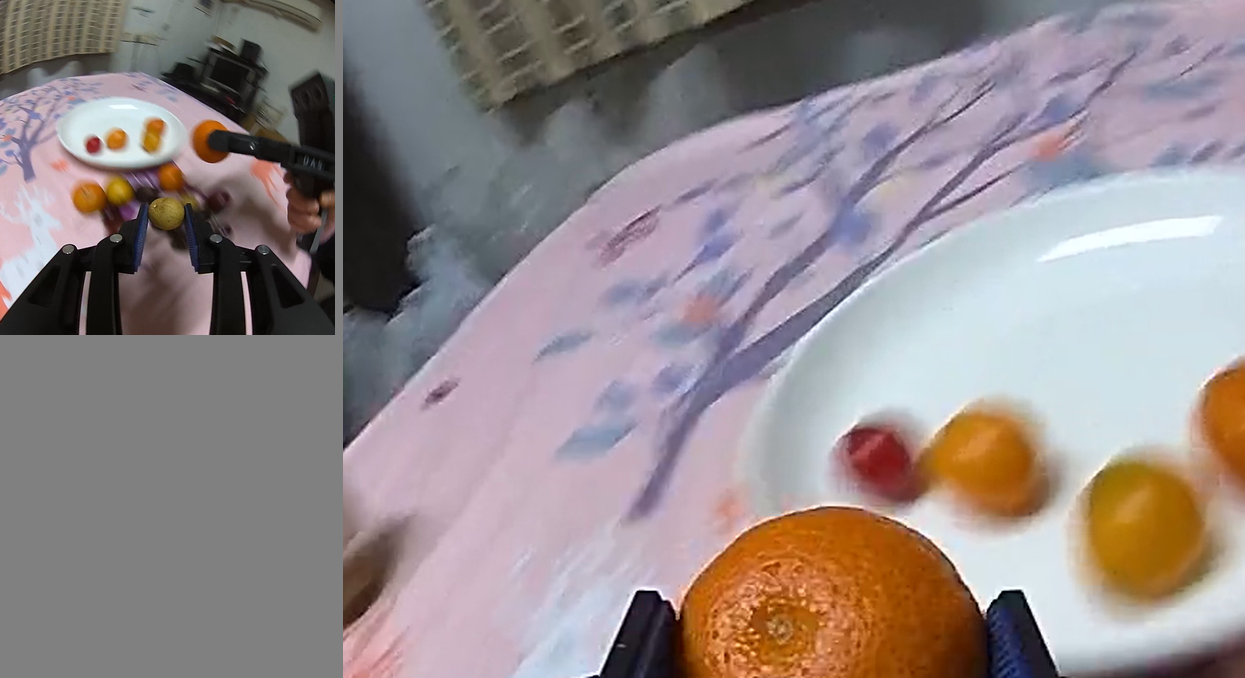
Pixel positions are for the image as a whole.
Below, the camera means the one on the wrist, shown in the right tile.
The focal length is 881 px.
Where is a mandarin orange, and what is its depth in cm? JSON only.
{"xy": [832, 659], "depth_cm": 10.5}
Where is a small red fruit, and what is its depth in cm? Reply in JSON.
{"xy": [879, 459], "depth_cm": 29.5}
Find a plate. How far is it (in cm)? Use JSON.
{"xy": [1185, 263], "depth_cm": 34.4}
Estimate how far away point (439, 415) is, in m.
0.558
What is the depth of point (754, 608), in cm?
11.2
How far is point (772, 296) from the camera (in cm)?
49.2
